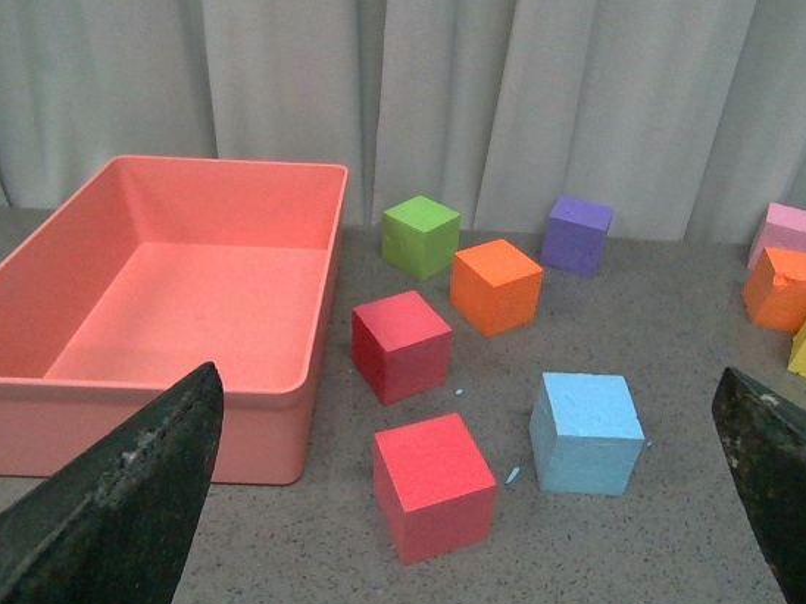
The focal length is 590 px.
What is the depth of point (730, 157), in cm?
70.1
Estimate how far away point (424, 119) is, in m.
0.66
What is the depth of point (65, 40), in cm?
64.3
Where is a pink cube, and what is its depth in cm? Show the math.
Position in the image: (434, 482)
Opposite edges: (414, 424), (455, 548)
Apparent span = √((455 − 414)² + (548 − 424)²) = 131 px
Actual span ≈ 8.2 cm
Depth = focal length × actual span / apparent span = 590 × 8.2 / 131 = 36.9 cm
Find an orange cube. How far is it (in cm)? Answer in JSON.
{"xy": [496, 281], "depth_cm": 53.7}
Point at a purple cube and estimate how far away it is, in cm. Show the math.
Position in the image: (578, 222)
Opposite edges: (565, 269), (585, 200)
Apparent span = √((585 − 565)² + (269 − 200)²) = 72 px
Actual span ≈ 8.2 cm
Depth = focal length × actual span / apparent span = 590 × 8.2 / 72 = 67.2 cm
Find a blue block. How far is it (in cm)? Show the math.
Position in the image: (584, 428)
Opposite edges: (584, 493), (589, 374)
Apparent span = √((589 − 584)² + (493 − 374)²) = 119 px
Actual span ≈ 8.4 cm
Depth = focal length × actual span / apparent span = 590 × 8.4 / 119 = 41.6 cm
